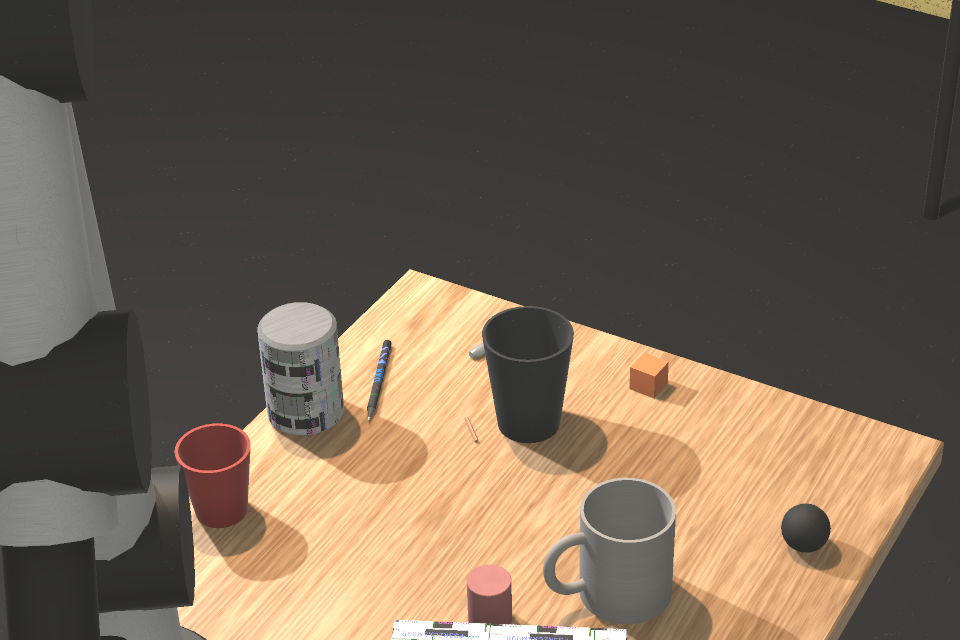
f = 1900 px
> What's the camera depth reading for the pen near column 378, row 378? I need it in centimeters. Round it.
187 cm.
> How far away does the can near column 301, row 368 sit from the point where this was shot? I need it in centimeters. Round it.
176 cm.
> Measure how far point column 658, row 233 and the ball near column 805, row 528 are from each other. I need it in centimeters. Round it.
176 cm.
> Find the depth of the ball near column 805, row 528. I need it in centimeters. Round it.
164 cm.
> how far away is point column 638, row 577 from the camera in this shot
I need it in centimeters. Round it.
157 cm.
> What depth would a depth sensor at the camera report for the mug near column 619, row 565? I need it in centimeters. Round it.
157 cm.
